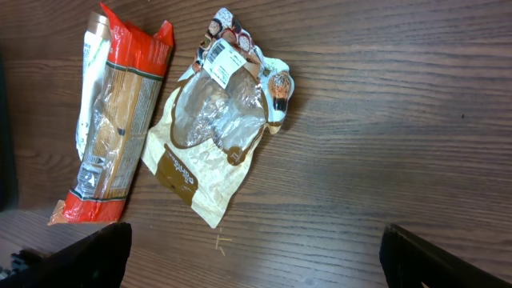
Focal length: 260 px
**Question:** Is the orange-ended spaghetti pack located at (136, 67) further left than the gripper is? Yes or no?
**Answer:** Yes.

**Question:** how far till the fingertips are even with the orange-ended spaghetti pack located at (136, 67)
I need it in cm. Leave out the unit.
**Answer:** 24.1

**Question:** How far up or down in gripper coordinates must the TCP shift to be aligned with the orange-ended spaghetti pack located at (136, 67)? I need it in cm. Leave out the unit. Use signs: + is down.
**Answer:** -2.5

